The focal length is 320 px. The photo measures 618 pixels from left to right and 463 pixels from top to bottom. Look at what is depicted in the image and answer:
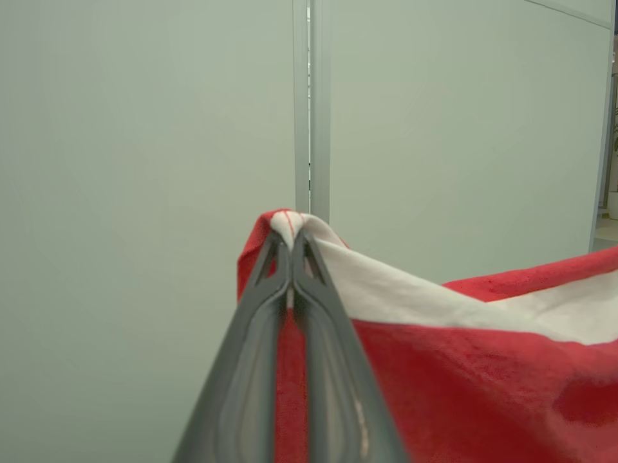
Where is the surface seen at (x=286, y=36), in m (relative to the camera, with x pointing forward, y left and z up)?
(0.549, 0.041, 0.353)

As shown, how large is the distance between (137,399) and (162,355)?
89 millimetres

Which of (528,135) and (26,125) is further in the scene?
(528,135)

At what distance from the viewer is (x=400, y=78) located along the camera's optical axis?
681 millimetres

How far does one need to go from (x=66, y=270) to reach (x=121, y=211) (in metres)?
0.122

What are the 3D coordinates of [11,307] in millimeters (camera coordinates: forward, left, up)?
(420, 446, -117)

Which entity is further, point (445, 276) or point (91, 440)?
point (445, 276)

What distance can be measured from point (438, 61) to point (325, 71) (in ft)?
0.959

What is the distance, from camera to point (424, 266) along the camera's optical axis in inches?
32.05

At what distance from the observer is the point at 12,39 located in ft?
1.193

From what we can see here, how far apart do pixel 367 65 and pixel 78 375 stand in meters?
0.782

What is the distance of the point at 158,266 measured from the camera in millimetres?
515

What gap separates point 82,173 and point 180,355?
35.6 cm

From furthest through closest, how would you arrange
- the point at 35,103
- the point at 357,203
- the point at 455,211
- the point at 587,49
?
the point at 587,49
the point at 455,211
the point at 357,203
the point at 35,103

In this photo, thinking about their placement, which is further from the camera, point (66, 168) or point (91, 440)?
point (91, 440)

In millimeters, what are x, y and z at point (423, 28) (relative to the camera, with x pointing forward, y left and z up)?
(681, -247, 440)

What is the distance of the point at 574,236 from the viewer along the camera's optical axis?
3.596 ft

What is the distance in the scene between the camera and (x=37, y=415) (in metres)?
0.458

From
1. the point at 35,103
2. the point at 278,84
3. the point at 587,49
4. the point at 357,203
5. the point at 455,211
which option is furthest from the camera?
the point at 587,49

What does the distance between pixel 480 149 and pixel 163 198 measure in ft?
2.513

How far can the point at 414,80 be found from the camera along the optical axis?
0.698 metres

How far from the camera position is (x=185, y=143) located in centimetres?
50.1

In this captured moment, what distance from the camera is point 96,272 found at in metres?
0.470
